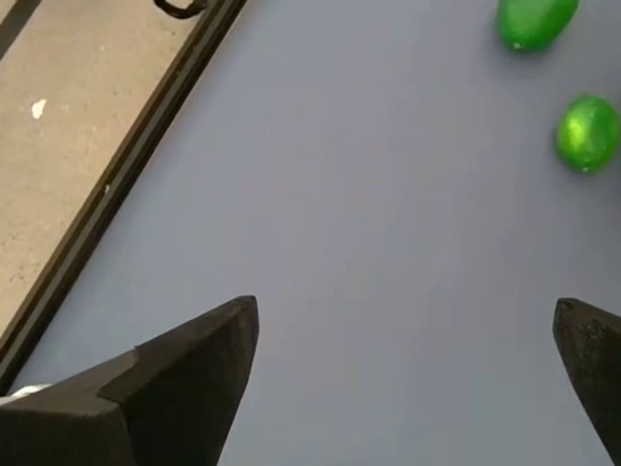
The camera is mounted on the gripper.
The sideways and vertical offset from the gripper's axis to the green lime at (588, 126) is 17.5cm to the right and 2.5cm up.
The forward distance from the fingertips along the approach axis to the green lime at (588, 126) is 28.0cm.
